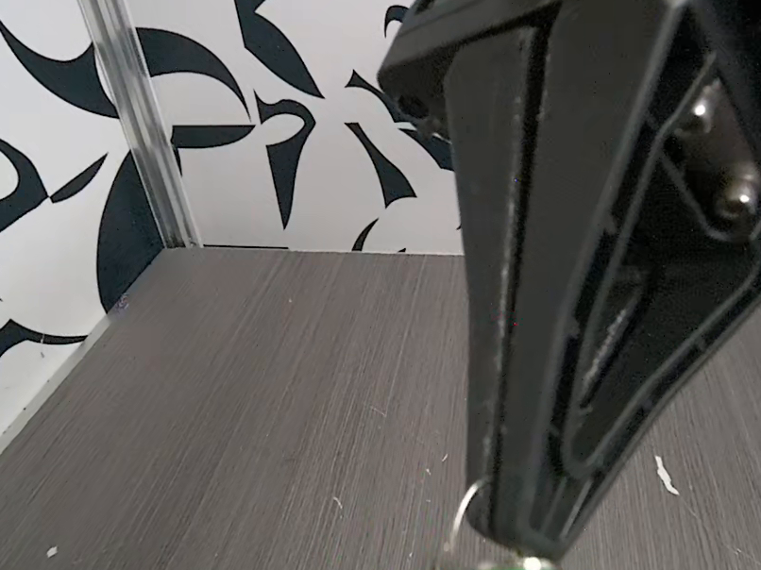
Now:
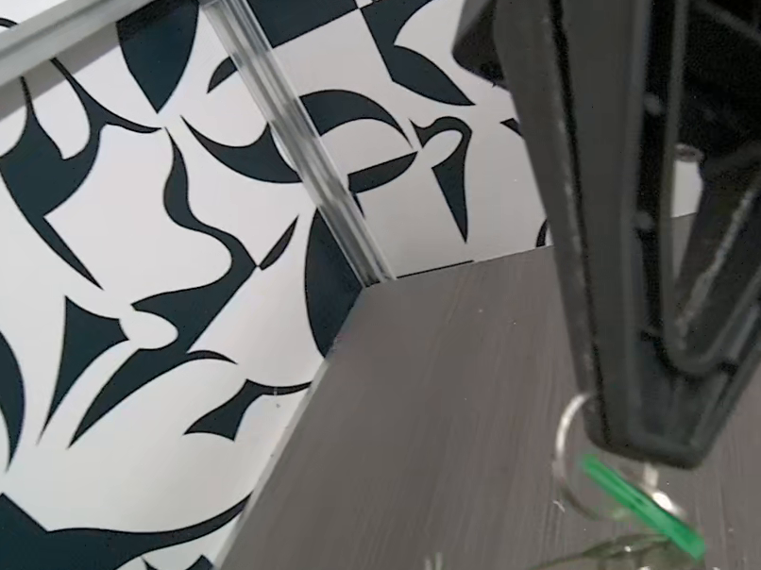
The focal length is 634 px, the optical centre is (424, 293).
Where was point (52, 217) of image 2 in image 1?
out of view
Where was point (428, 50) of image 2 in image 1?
[289, 30]
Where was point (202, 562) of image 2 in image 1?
out of view
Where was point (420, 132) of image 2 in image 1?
[262, 107]
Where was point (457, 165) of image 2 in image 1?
[293, 151]
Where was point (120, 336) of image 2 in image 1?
out of view
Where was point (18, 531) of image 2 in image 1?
out of view
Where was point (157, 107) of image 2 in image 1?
out of view
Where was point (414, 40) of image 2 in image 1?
[278, 15]
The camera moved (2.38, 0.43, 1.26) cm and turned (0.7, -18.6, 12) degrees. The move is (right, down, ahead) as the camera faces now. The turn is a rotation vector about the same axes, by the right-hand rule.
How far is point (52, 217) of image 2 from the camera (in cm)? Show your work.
Same point in image 1: out of view, so can't triangulate
Estimated depth ≈ 53.6 cm
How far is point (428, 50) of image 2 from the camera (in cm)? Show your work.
Same point in image 1: (289, 30)
Lens distortion: small, but non-square pixels can throw off triangulation
Estimated depth ≈ 70.4 cm
